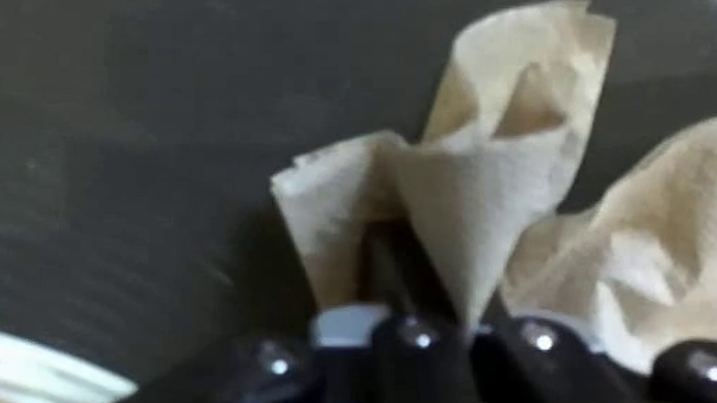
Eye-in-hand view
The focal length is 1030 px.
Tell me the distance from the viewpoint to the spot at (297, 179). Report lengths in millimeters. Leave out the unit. 161
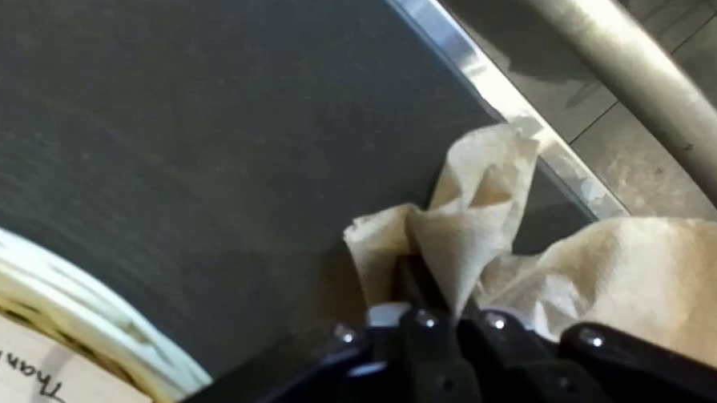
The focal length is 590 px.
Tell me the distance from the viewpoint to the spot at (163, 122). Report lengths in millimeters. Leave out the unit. 161
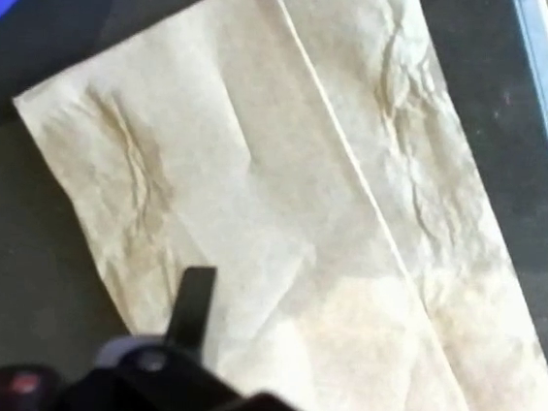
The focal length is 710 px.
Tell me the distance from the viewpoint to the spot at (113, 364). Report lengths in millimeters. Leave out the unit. 114
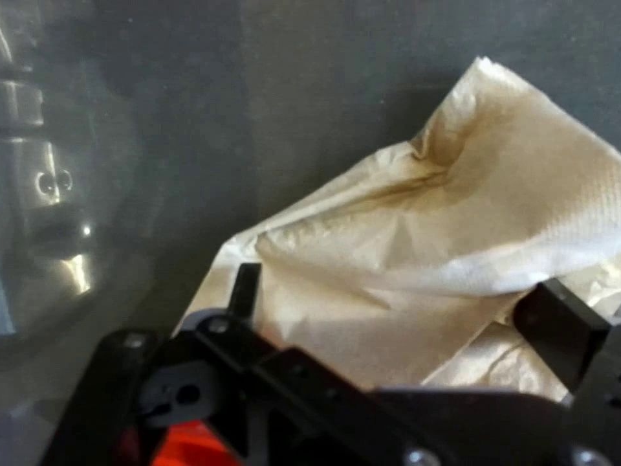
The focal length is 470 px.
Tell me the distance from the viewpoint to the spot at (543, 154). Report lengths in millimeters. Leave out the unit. 133
